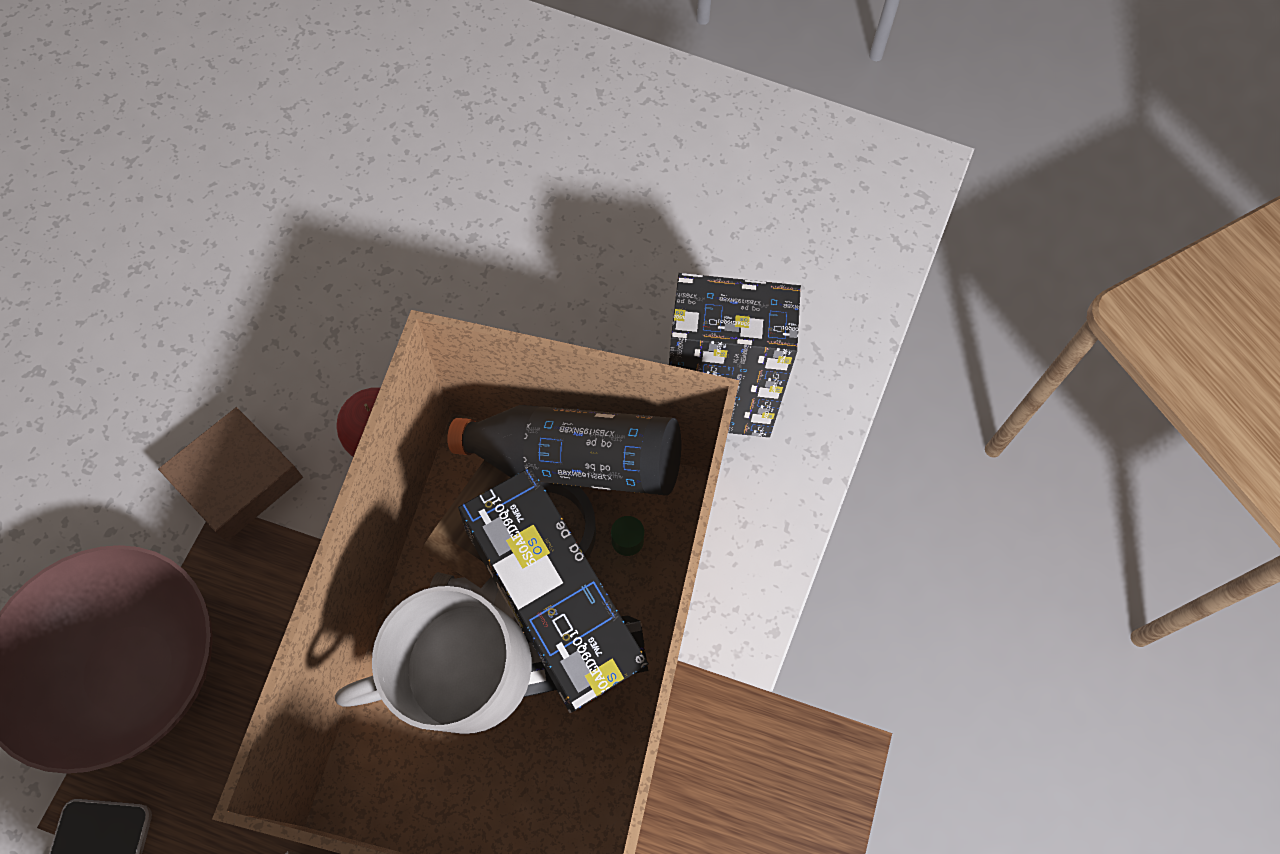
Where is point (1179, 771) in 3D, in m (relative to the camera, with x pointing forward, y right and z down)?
(1.531, 0.824, 0.526)

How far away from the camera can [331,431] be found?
0.922 metres

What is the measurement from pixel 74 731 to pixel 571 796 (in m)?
0.397

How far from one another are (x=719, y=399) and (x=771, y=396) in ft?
0.288

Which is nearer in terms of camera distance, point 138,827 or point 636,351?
point 138,827

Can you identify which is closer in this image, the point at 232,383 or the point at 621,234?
the point at 232,383

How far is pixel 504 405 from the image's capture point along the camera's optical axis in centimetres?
88.4

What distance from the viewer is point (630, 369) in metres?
0.768

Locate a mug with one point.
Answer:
(446, 663)

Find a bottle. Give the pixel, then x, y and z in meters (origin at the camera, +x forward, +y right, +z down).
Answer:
(576, 447), at (0.767, -0.049, 0.016)

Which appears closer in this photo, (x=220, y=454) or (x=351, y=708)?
(x=351, y=708)

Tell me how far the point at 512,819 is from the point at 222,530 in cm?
34.5

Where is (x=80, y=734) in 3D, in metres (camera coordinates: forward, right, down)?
(0.792, -0.442, 0.243)

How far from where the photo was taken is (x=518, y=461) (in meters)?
0.786

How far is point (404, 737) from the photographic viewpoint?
0.805 metres

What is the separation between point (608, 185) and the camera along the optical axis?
1.044m

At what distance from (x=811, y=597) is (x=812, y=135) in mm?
822

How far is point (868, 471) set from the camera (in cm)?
173.4

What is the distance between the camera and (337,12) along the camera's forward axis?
1143 mm
